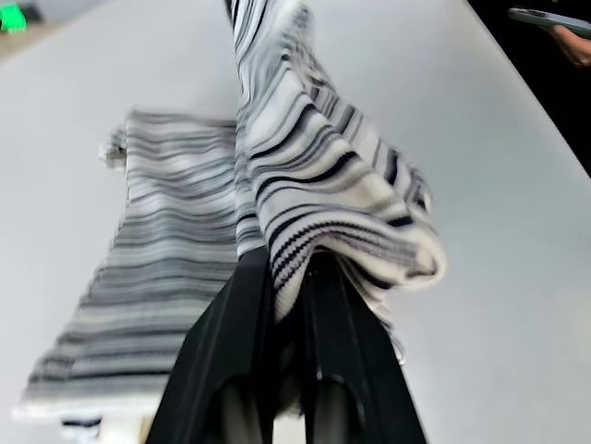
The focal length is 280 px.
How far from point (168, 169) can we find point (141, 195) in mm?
24

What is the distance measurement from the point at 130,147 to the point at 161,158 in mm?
25

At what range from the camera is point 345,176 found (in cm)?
8.4

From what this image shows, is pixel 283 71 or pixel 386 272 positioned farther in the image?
pixel 283 71

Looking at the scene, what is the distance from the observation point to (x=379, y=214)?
0.076 metres

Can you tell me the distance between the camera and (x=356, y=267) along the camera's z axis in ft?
0.241

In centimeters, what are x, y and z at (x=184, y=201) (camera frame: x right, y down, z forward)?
(-6.5, -2.1, 16.1)

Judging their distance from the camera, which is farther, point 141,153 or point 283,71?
point 141,153

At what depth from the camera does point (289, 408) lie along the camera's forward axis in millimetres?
62

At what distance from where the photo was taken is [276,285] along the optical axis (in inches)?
2.51

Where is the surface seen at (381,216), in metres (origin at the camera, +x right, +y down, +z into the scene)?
(0.023, -0.006, 0.076)

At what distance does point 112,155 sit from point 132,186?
0.235ft

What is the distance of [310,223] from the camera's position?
68 mm

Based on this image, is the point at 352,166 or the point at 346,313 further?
the point at 352,166

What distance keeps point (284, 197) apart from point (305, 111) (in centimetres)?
4.5

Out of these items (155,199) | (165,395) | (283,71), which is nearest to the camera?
(165,395)

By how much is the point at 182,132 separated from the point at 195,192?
68 mm

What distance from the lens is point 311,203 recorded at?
75 mm

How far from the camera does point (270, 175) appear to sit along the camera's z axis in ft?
0.312

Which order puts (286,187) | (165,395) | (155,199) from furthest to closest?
(155,199) > (286,187) > (165,395)

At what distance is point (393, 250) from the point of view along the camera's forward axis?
0.237 ft

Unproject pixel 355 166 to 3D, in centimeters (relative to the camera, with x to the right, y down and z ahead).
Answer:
(1.8, -2.2, 8.6)
